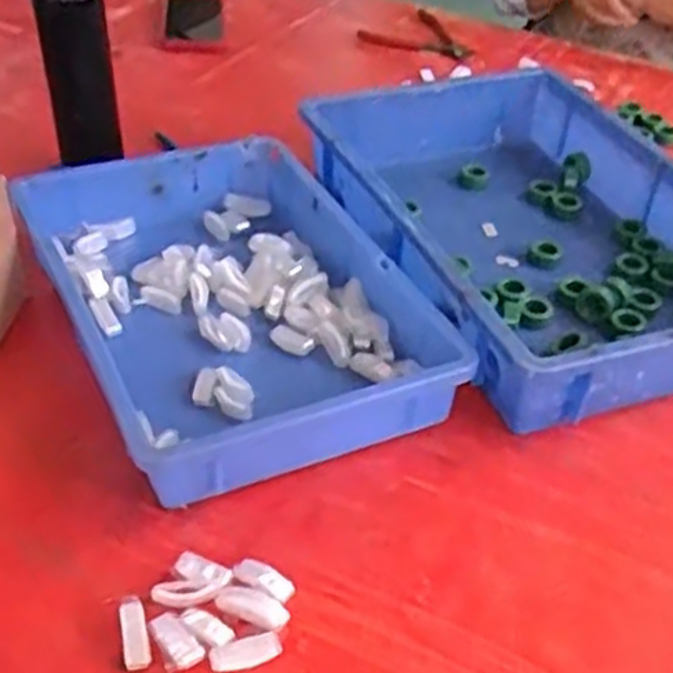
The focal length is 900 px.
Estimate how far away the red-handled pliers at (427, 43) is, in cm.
118.8
